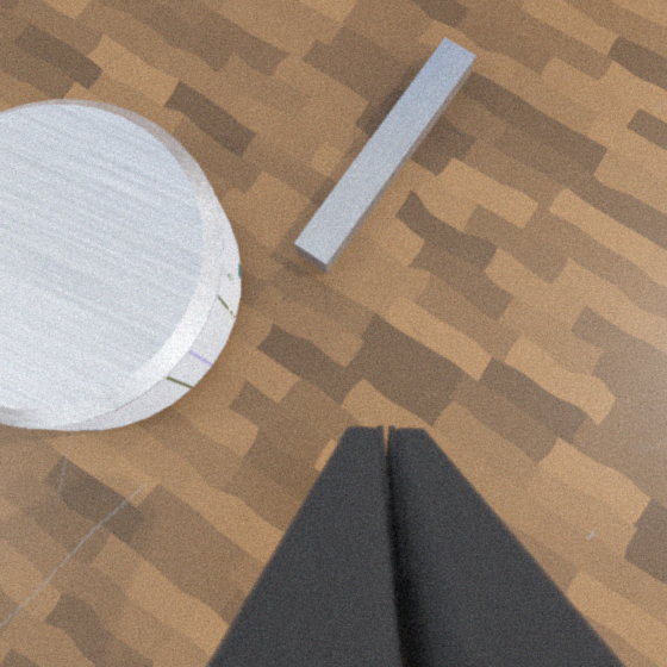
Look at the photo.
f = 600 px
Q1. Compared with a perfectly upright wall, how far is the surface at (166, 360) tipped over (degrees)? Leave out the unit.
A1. 45

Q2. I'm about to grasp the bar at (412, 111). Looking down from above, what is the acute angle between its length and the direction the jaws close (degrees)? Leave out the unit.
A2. 57

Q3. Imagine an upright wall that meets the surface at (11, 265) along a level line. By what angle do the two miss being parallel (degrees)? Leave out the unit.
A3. 90

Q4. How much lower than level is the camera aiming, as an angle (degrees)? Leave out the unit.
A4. 79

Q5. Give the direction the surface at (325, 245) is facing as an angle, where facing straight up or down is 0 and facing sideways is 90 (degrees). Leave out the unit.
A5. 0

